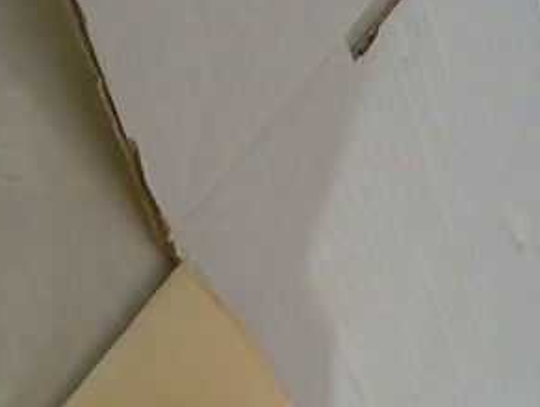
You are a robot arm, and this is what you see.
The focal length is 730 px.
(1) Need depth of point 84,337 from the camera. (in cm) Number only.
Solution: 8.1
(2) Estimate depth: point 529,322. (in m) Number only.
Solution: 0.206
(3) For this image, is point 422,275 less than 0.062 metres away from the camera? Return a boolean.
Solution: False
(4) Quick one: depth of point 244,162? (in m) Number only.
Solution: 0.103
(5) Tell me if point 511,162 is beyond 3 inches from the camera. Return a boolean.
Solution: True
